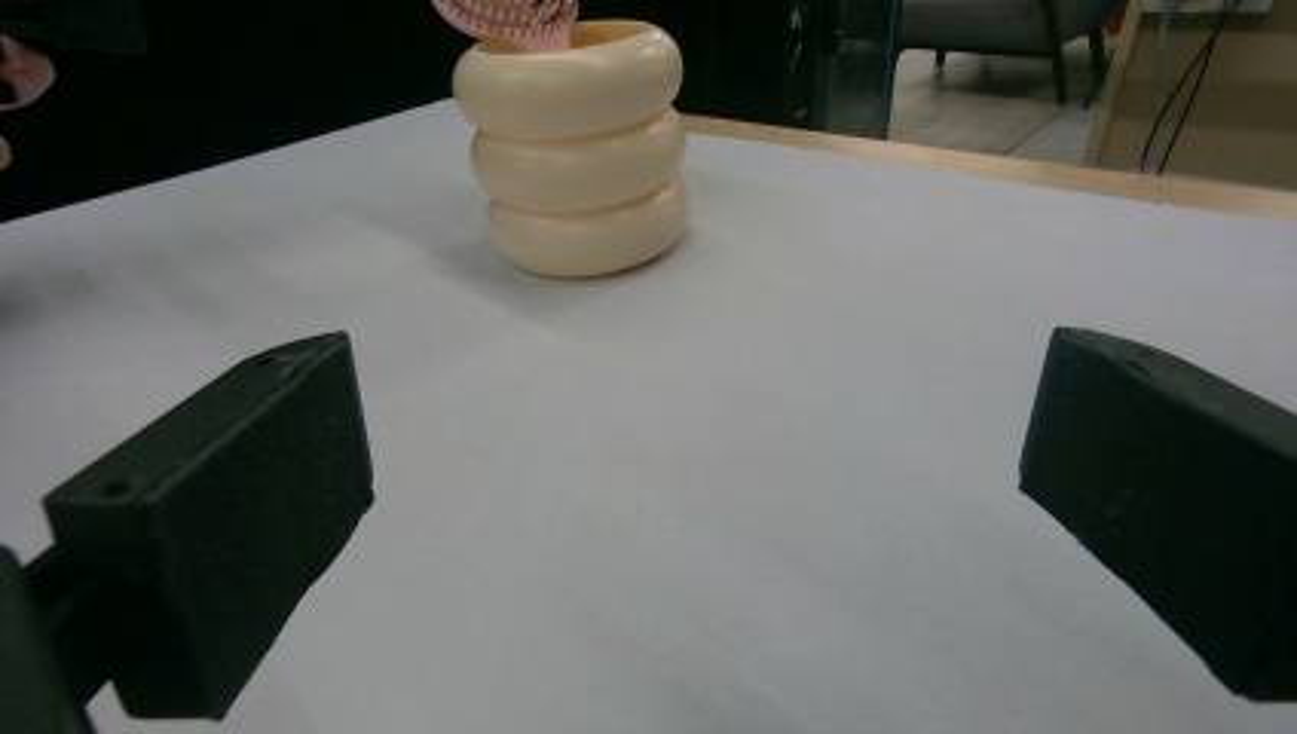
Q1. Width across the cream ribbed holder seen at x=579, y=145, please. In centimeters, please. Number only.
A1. 9.5

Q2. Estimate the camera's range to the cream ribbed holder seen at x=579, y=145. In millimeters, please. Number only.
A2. 281

